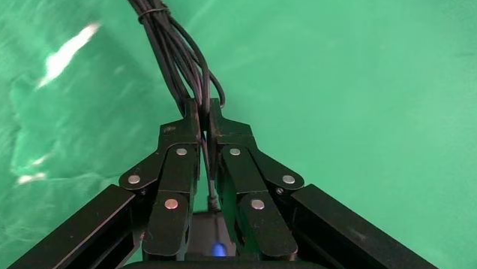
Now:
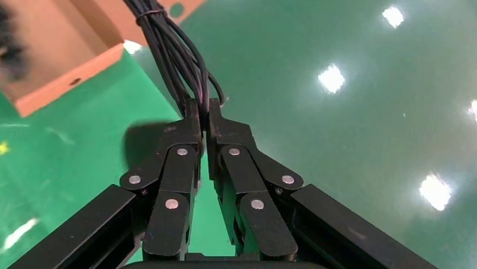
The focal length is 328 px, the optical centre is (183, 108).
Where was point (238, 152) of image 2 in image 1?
on the gripper
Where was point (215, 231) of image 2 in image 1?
out of view
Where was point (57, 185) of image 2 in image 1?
out of view
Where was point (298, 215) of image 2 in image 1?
on the gripper
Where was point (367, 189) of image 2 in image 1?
out of view
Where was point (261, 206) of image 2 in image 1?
on the gripper
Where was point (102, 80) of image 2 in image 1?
out of view
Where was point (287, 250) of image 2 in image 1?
on the gripper
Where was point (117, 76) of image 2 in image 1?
out of view
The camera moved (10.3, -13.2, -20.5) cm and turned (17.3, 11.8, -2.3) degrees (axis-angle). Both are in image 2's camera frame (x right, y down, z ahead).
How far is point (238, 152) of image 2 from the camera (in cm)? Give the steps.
Match in image 1: it moves with the camera, so can't triangulate
Estimated depth ≈ 11.5 cm
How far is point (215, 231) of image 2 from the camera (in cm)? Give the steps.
Match in image 1: out of view, so can't triangulate
Estimated depth ≈ 44.7 cm
